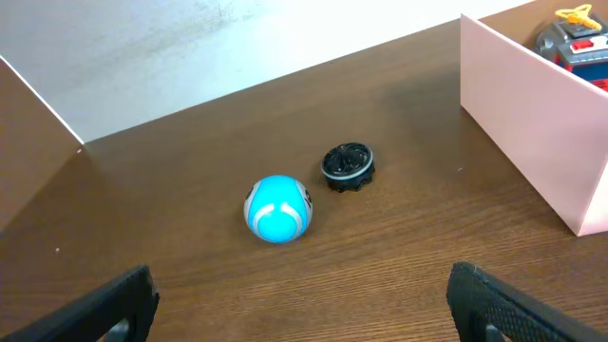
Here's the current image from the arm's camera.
- Give your best guess for how wide the ball is. Measure in centimetres.
= 5.8
- Does the disc measure wider than 12 centimetres across?
= No.
- What's the distance to the ball from the camera position? Measure in centimetres.
= 25.0
